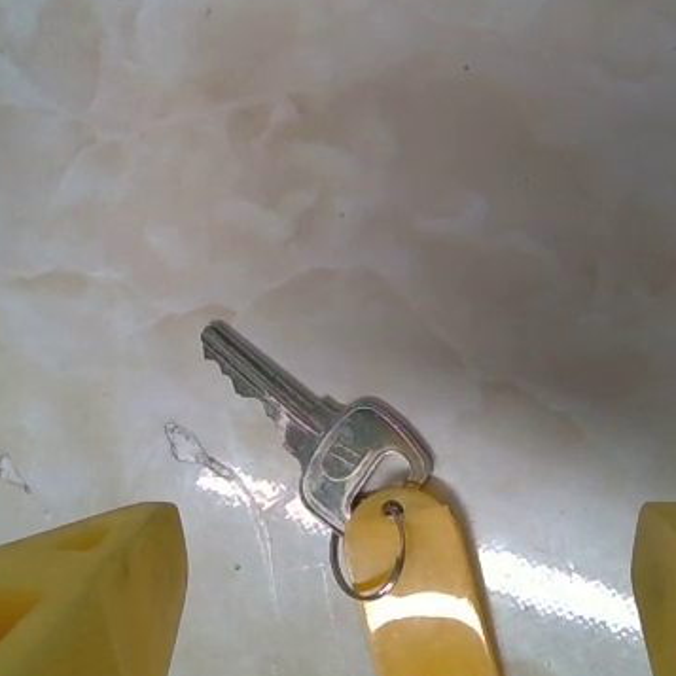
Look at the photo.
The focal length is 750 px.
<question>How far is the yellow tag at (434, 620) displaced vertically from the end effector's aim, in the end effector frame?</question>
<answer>Aligning the fingers with the yellow tag at (434, 620), as seen in the wrist camera, takes a vertical move of 42 millimeters down.</answer>
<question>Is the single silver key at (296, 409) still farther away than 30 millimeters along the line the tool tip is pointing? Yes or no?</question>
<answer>yes</answer>
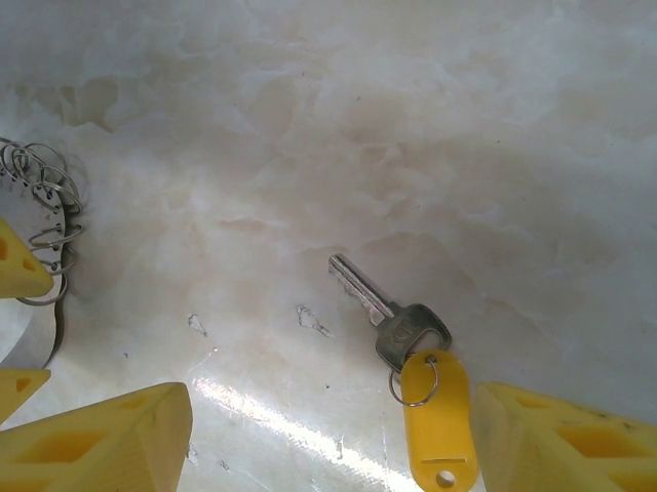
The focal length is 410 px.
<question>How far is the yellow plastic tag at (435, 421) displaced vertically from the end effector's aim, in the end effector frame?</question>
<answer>Aligning the fingers with the yellow plastic tag at (435, 421), as seen in the wrist camera, takes a vertical move of 37 millimeters down.</answer>
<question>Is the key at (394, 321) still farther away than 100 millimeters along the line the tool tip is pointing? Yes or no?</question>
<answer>no</answer>
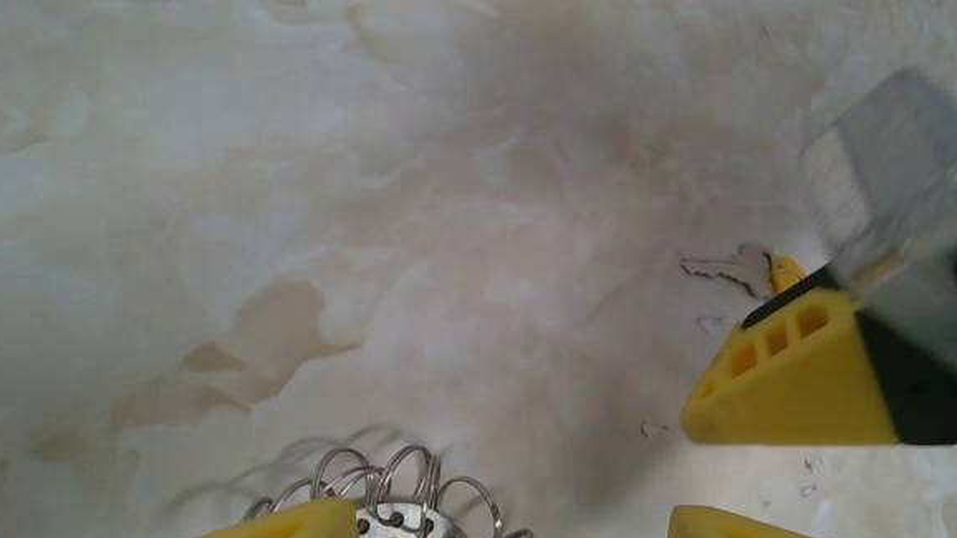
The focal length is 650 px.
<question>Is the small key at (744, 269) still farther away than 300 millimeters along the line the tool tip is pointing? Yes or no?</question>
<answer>no</answer>
